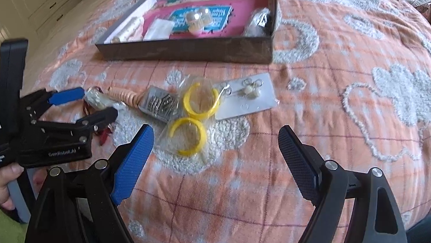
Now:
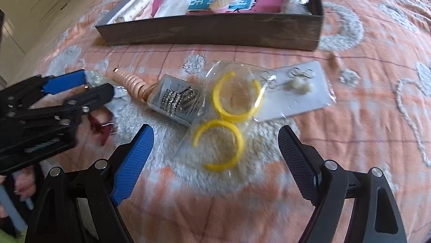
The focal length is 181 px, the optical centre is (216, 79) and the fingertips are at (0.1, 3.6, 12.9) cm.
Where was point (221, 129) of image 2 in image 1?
[189, 124]
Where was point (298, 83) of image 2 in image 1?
[248, 90]
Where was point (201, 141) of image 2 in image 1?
[176, 134]
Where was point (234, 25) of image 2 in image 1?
[204, 46]
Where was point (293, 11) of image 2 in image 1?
[251, 33]
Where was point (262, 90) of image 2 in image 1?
[219, 96]
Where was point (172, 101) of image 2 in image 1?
[156, 105]
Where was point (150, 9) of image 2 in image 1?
[141, 30]
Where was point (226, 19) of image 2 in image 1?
[198, 41]
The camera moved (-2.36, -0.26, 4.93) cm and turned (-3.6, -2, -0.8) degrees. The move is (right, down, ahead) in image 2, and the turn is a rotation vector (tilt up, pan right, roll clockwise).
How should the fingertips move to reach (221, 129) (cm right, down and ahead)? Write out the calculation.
Match in image 1: (189, 124)
Lens distortion: small
With the camera's turn undone = (189, 124) rotated by (3.6, 2, 0.8) degrees = (195, 112)
Disparity in x = 195 - 221 = -26 px
Pixels from centre = 195 - 216 = -21 px
Depth = (focal length · move right - pixels from centre · move ahead) / disparity = (181 · (-2.36) - (-21) · 4.93) / (-26) = (-427.16 - (-103.53)) / (-26) = -323.63 / (-26) = 12.4 cm
Right of the camera = (x - centre x) · depth / focal length = (221 - 216) · 12.4 / 181 = 0.3 cm
Down from the camera = (y - centre y) · depth / focal length = (129 - 79) · 12.4 / 181 = 3.4 cm
From the fingertips = (right, down, depth) - fingertips = (0.3, 3.4, 12.4) - (0.1, 3.6, 12.9) = (0.2, -0.2, -0.5) cm
Between the fingers? yes
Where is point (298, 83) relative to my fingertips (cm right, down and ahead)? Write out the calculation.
Match in image 1: (248, 90)
Lens distortion: too large to triangulate
Depth ≈ 12.8 cm
Right of the camera ≈ 6.3 cm
Down from the camera ≈ 0.2 cm
From the fingertips = (right, down, depth) - fingertips = (6.3, 0.2, 12.8) - (0.1, 3.6, 12.9) = (6.2, -3.4, -0.1) cm
Between the fingers? no
